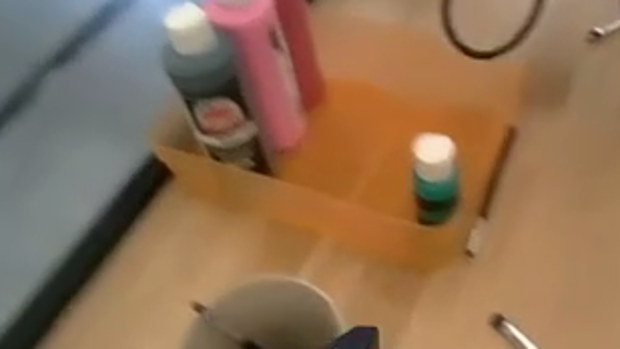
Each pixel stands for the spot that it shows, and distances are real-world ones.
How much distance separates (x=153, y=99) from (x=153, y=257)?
1500mm

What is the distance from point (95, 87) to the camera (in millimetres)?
2053

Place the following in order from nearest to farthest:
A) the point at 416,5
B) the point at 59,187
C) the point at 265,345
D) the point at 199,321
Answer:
the point at 199,321 < the point at 265,345 < the point at 416,5 < the point at 59,187

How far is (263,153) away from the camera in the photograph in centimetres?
54.1

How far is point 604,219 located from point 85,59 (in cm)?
191.3

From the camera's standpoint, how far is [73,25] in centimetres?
225.9

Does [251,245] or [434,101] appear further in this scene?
[434,101]

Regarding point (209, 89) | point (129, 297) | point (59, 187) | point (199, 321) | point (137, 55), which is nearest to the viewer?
point (199, 321)

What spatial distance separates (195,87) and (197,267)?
142 millimetres

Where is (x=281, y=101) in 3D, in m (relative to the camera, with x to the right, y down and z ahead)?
(-0.019, -0.057, 0.547)

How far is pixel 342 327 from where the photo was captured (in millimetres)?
333

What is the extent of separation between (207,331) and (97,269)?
0.213 m

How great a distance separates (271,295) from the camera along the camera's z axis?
363 millimetres

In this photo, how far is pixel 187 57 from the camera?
464 mm

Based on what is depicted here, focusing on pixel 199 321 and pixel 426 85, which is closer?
pixel 199 321

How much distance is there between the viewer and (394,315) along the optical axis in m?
0.463

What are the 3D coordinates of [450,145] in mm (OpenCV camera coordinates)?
(93, -19, 424)

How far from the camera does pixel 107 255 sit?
0.545 metres

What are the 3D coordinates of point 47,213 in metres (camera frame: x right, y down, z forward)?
(-0.633, 0.105, 1.766)

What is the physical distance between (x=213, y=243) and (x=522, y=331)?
0.823 feet

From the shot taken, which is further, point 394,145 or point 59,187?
point 59,187

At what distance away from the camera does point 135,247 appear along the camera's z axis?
0.549 m

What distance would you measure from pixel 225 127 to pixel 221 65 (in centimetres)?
4.8
